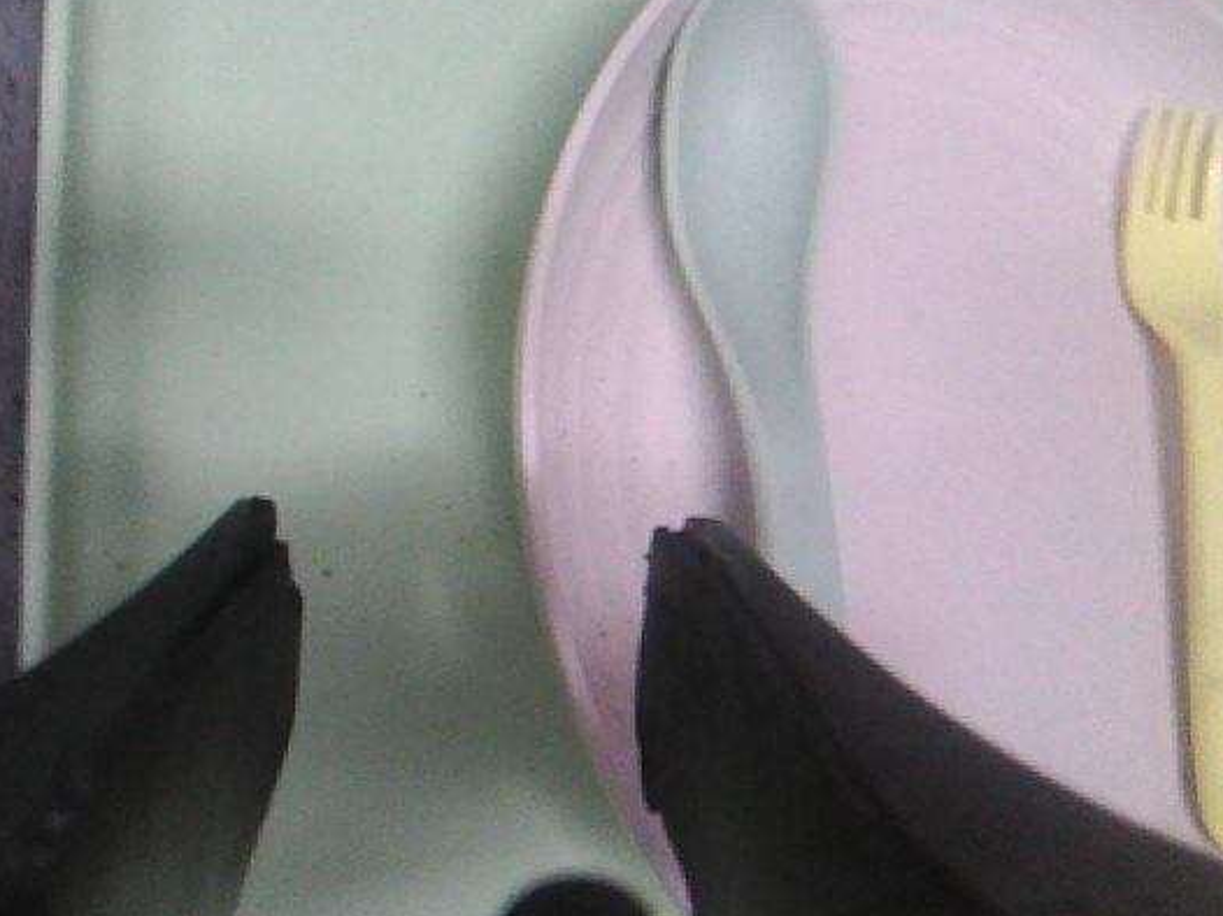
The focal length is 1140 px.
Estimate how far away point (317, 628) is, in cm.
17.3
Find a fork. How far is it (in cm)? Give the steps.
Position in the image: (1173, 217)
Opposite edges: (1168, 109), (1209, 836)
Size in the image = sqrt((1209 - 1168)^2 + (836 - 109)^2) = 728 px
Real size ≈ 15.4 cm
Depth = focal length * real size / size in the image = 1140 * 15.4 / 728 = 24.1 cm
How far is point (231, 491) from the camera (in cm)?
17.3
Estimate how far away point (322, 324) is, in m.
0.183
